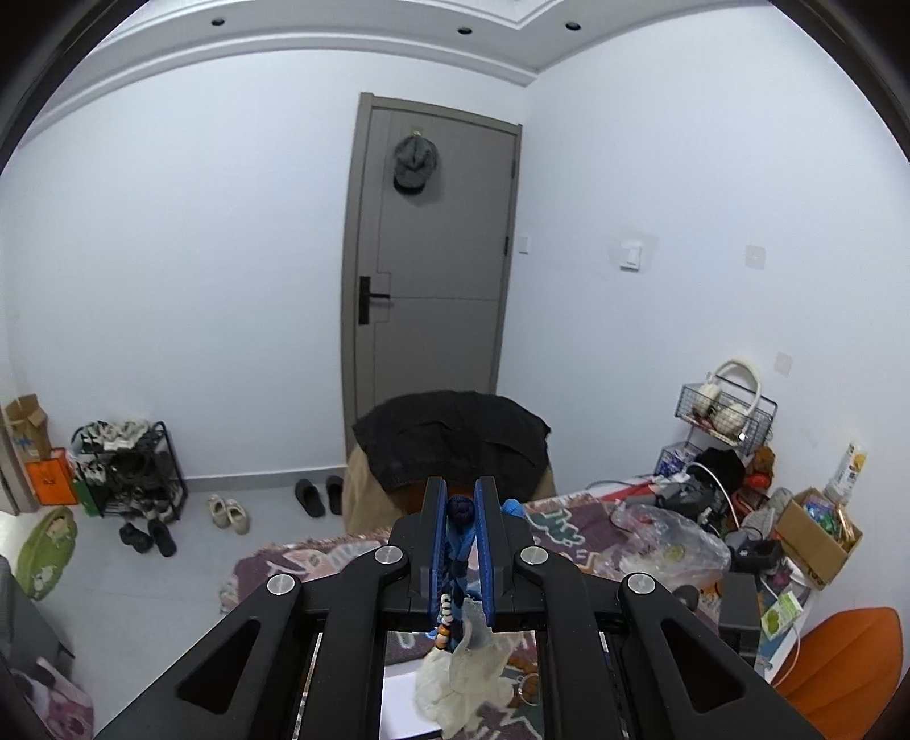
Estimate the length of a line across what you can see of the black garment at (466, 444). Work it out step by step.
True size: about 48.2 cm
Edges: (355, 435), (546, 451)
Size in pixels = sqrt((546 - 355)^2 + (451 - 435)^2) = 192 px
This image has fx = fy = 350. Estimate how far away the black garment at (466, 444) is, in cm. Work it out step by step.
Depth = focal length * true size / size in pixels = 350 * 48.2 / 192 = 87.9 cm
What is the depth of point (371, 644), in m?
0.050
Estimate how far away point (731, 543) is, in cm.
49.0
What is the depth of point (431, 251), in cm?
163.8
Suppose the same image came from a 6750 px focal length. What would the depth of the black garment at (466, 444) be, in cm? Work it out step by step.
Depth = focal length * true size / size in pixels = 6750 * 48.2 / 192 = 1694.5 cm
